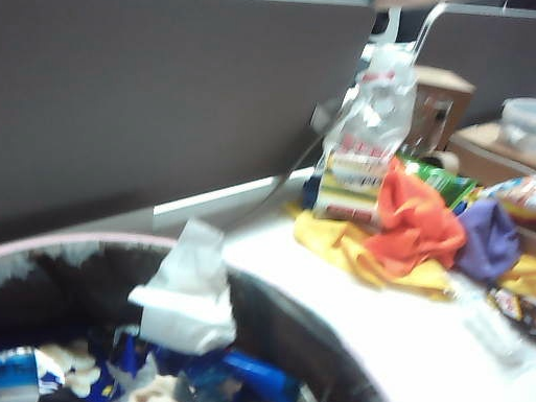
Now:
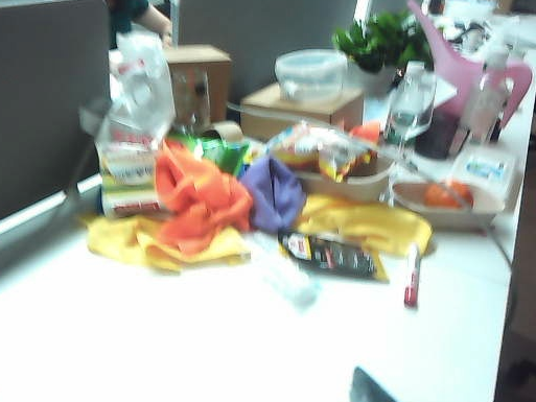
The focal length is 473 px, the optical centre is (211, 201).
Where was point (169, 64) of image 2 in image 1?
[418, 84]
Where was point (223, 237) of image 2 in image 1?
[425, 268]
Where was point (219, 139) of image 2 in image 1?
[442, 169]
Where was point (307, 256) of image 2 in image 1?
[517, 316]
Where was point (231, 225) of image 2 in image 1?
[435, 258]
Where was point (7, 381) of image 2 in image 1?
hidden
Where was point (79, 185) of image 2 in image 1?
[292, 174]
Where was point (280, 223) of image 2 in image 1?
[488, 273]
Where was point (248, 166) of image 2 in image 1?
[466, 204]
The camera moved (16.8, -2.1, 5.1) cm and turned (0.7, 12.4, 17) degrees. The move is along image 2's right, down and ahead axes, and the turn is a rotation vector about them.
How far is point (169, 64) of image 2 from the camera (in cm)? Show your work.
Match in image 1: (418, 84)
Lens distortion: small
Without the rotation = (418, 84) rotated by (-0.7, -12.4, -17) degrees = (267, 59)
Parallax in x = 267 − 169 = 98 px
Pixels from centre = 267 − 211 = 56 px
Depth = (focal length × move right − pixels from centre × move ahead) ÷ parallax = (473 × 16.8 − 56 × 5.1) ÷ 98 = (7946.4 − 285.6) ÷ 98 = 7660.8 ÷ 98 = 78.2 cm
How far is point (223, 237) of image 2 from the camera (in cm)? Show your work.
Match in image 1: (425, 268)
Lens distortion: small
Without the rotation = (425, 268) rotated by (-0.7, -12.4, -17) degrees = (323, 222)
Parallax in x = 323 − 223 = 100 px
Pixels from centre = 323 − 211 = 112 px
Depth = (focal length × move right − pixels from centre × move ahead) ÷ parallax = (473 × 16.8 − 112 × 5.1) ÷ 100 = (7946.4 − 571.2) ÷ 100 = 7375.2 ÷ 100 = 73.8 cm
